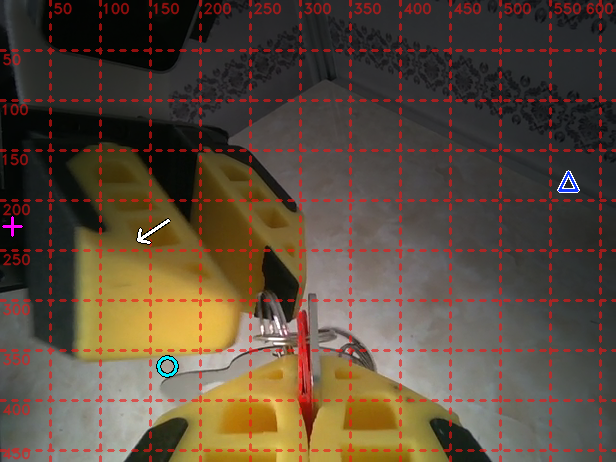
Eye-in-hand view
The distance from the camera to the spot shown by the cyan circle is 44.4 cm.
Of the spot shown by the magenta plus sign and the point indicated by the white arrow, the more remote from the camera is the spot shown by the magenta plus sign.
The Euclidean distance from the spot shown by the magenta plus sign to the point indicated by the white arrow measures 6.2 cm.
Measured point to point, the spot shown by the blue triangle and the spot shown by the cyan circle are 55.0 cm apart.
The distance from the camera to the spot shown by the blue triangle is 48.3 cm.
